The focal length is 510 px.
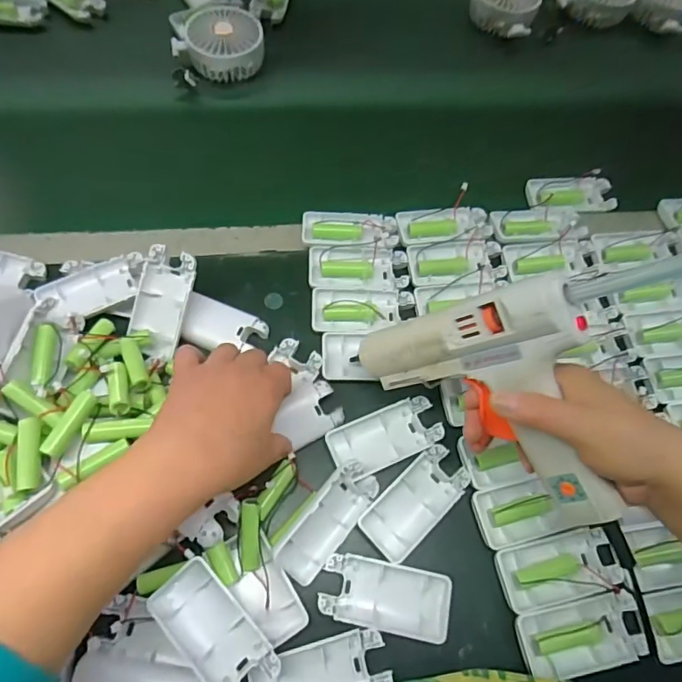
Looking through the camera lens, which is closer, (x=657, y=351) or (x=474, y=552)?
(x=474, y=552)

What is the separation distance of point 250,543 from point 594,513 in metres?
0.24

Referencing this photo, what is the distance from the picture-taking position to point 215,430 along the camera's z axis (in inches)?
12.25

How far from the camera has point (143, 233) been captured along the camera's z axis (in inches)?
19.81

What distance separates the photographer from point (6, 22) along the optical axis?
0.60 metres

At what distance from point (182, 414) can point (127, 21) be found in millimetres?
559

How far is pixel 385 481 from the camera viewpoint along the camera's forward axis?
41.6 centimetres

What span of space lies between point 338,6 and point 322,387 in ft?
1.78

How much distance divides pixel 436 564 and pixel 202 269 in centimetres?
33.0

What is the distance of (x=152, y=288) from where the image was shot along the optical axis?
0.44 meters

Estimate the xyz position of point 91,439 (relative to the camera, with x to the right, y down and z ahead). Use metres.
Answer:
(-0.177, 0.070, 0.362)

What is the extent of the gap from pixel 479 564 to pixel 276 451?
0.19 meters

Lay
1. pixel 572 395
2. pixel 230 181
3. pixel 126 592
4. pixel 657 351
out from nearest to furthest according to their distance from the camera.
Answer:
1. pixel 572 395
2. pixel 126 592
3. pixel 657 351
4. pixel 230 181

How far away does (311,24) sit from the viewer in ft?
2.22

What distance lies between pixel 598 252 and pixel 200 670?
0.50 metres

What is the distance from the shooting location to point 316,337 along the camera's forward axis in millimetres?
460

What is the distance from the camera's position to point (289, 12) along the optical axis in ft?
2.17

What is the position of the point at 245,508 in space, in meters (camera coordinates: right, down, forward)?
(-0.071, 0.124, 0.378)

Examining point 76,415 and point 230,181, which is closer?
point 76,415

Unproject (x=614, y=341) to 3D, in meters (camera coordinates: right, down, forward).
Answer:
(0.259, 0.000, 0.483)

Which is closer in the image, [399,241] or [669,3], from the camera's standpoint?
[399,241]

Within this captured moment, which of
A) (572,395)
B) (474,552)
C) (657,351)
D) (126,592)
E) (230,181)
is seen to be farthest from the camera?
(230,181)

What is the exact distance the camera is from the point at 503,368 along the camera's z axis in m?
0.34
